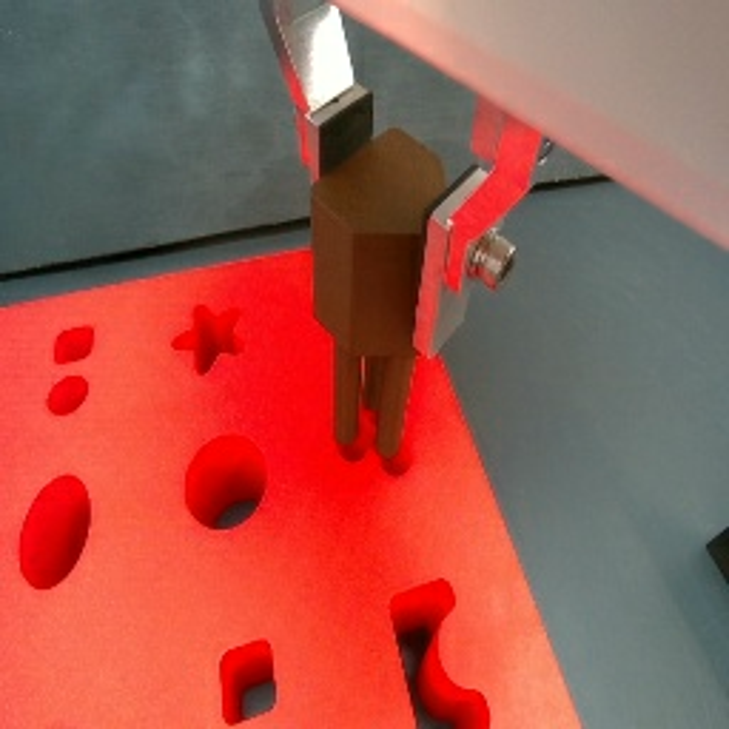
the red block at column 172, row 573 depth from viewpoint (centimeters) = 17
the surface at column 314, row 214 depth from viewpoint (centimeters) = 13
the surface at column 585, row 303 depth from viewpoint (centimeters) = 33
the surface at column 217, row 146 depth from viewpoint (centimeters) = 33
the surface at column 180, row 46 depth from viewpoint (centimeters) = 32
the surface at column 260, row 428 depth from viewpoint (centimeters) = 21
